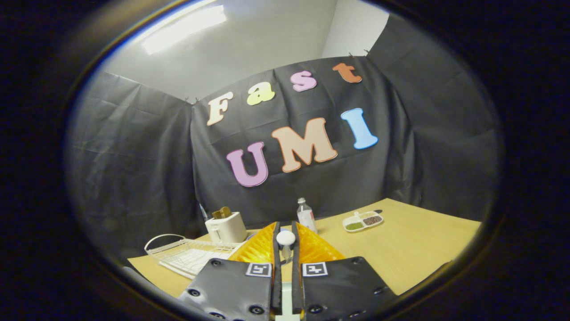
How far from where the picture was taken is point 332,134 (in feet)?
2.790

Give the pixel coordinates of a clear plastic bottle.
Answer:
(305, 216)

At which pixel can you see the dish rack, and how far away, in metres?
[187, 254], 0.398 metres

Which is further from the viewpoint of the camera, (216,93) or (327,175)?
(216,93)

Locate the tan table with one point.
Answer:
(414,249)

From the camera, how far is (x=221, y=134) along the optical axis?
1022mm

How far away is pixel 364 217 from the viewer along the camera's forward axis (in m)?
0.502

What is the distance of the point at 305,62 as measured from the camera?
3.008ft

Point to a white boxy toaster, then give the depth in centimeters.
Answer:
[226,227], 51.4 centimeters

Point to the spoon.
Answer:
(285,239)

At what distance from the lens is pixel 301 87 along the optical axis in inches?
35.93

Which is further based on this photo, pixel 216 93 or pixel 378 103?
pixel 216 93

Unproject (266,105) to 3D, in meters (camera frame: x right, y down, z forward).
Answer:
(-0.161, -0.503, 0.957)

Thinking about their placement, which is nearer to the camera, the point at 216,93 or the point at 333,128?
the point at 333,128

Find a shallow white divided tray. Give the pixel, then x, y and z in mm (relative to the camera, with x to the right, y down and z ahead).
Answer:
(362, 220), at (289, 245, 482)

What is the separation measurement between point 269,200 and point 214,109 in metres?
0.962

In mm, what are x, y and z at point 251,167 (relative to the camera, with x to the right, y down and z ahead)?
(-254, 11, 975)

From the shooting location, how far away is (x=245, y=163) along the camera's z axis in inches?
39.16

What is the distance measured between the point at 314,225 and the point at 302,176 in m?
0.424

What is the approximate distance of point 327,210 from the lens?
838 millimetres

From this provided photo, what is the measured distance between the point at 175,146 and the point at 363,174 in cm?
134.9

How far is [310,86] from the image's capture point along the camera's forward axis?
35.27 inches

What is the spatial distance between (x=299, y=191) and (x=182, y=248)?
0.777m
